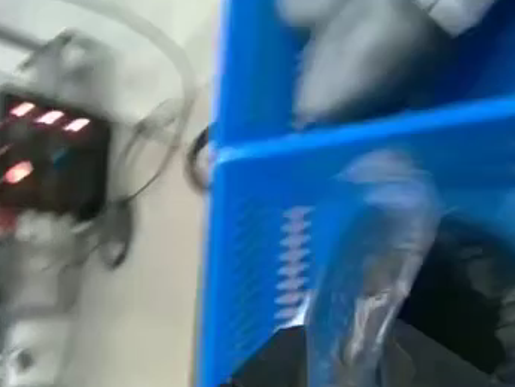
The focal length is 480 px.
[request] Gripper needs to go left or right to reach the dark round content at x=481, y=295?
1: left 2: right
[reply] 2
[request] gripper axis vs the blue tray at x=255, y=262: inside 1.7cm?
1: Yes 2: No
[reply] 2
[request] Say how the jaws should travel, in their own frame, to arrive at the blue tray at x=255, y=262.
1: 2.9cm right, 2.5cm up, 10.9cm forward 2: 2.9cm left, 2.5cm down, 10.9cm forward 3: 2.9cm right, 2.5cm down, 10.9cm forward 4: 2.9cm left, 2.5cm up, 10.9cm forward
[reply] 2
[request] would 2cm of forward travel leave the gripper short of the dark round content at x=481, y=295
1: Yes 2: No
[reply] 1
